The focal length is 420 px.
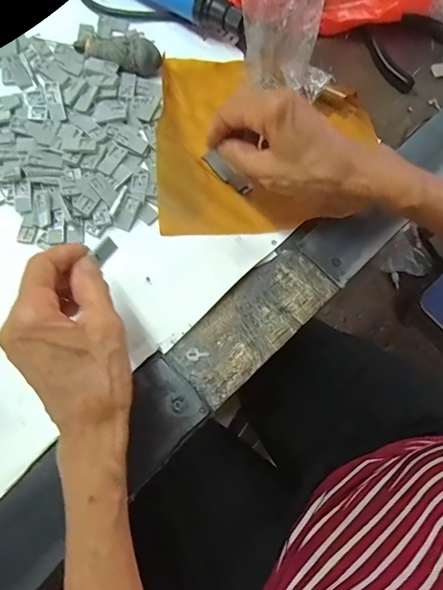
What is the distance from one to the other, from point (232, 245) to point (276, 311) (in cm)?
6.3

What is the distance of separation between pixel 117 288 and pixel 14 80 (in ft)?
0.760

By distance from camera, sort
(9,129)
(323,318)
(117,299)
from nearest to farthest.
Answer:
(117,299)
(9,129)
(323,318)

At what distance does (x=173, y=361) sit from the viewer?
1.053 ft

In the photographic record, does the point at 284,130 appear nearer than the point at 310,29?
Yes

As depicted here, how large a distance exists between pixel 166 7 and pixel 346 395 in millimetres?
438

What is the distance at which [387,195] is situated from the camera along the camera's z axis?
27.5cm

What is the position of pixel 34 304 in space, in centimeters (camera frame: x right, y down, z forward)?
(-9.7, 0.5, 21.9)

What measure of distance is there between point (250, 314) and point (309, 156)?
0.126 meters

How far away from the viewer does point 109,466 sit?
0.710 ft

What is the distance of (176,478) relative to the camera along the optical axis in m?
0.417

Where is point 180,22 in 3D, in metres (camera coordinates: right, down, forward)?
(-0.040, -0.271, 0.421)

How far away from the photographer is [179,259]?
33.8 cm

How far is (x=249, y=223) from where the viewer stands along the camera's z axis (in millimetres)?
355

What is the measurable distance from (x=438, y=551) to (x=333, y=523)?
86 mm

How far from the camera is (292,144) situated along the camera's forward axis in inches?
10.73

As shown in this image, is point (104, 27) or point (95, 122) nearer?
point (95, 122)

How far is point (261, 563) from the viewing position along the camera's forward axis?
14.89 inches

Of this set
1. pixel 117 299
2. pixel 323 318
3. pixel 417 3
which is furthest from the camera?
pixel 323 318

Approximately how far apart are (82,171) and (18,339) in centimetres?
19.3

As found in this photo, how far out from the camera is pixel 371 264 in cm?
104.3

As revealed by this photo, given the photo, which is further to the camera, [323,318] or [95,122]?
[323,318]

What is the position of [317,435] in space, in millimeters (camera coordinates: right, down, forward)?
(97, 142, 428)
